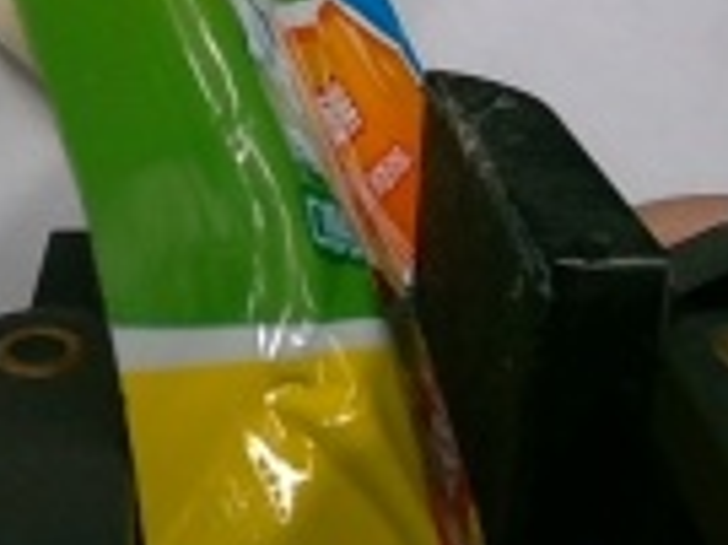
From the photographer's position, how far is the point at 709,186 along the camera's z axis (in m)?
0.391

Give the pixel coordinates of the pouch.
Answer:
(229, 321)

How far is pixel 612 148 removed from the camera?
0.374 m

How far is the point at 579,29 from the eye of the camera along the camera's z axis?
38.5cm

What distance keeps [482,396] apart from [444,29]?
281 mm

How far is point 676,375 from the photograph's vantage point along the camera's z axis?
77mm

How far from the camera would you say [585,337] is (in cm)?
7.8

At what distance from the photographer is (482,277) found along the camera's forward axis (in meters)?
0.085

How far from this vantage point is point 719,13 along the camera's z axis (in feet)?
1.402

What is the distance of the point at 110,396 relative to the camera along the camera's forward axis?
7.3cm

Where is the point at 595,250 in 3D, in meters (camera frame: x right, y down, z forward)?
(0.015, -0.002, 0.078)

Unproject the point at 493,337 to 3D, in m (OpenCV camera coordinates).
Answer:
(0.009, 0.004, 0.084)
